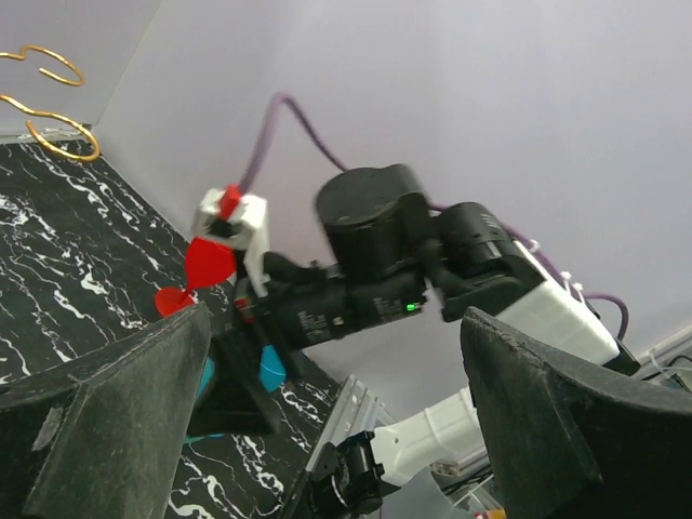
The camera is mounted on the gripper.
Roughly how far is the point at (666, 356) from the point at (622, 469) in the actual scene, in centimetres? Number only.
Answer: 79.6
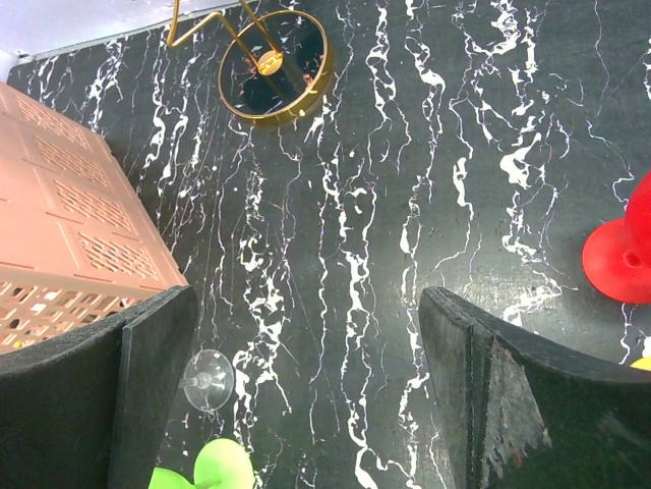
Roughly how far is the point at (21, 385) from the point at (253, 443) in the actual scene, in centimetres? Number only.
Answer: 40.8
